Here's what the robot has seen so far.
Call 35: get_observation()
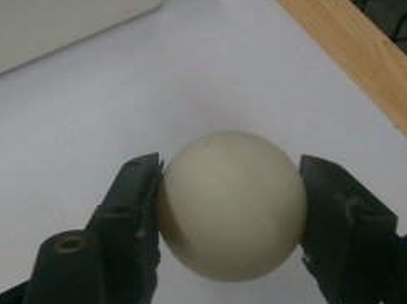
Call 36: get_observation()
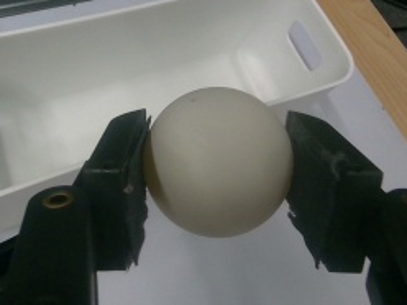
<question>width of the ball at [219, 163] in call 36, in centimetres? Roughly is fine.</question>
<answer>4 centimeters</answer>
